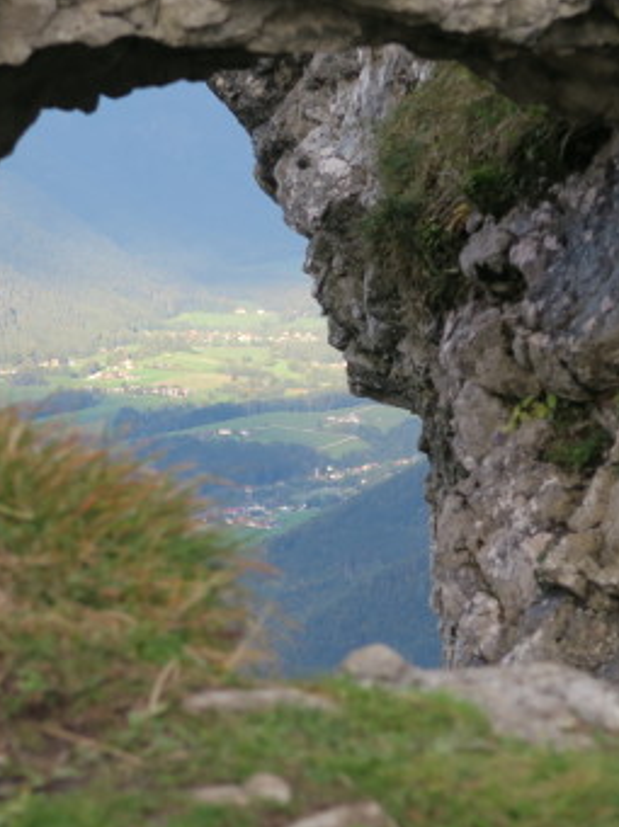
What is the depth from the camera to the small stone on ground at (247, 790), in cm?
576.6
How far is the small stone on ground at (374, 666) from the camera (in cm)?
707.8
